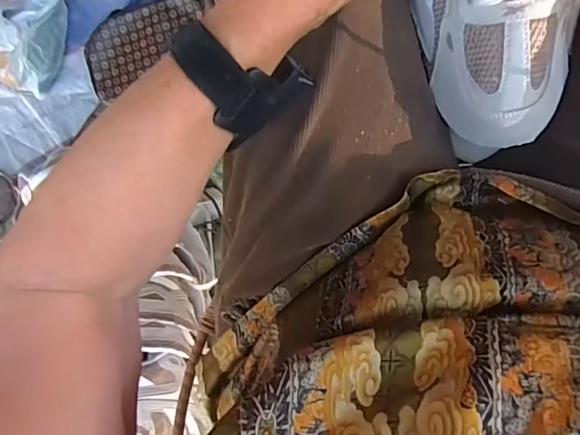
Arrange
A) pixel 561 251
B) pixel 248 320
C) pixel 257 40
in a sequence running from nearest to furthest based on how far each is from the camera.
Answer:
1. pixel 257 40
2. pixel 561 251
3. pixel 248 320

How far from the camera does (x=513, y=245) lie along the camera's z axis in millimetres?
271

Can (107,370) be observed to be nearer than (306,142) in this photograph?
Yes

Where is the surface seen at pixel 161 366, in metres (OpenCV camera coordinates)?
(-0.162, 0.185, 0.597)

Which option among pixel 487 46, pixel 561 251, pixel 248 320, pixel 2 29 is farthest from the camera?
pixel 2 29

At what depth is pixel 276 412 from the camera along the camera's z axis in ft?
0.636

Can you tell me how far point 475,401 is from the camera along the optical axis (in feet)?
0.615

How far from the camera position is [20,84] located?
69.8 centimetres

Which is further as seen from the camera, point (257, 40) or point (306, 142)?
point (306, 142)

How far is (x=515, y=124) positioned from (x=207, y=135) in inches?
8.01

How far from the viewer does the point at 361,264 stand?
29.2 cm

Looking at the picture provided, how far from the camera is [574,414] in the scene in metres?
0.181

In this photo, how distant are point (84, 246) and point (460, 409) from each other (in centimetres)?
17.2

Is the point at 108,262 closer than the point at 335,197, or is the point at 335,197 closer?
the point at 108,262

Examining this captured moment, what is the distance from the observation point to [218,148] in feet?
0.806

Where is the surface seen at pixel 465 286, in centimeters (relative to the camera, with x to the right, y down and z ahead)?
(9.1, 3.5, 25.2)

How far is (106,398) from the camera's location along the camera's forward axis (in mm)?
205

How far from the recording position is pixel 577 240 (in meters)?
0.273

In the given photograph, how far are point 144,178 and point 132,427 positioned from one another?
0.134 metres

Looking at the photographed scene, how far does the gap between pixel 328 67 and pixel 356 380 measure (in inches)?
7.24

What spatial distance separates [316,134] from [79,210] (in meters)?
0.151

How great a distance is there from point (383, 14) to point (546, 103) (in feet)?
0.397

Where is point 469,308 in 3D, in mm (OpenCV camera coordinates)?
(93, 46, 252)
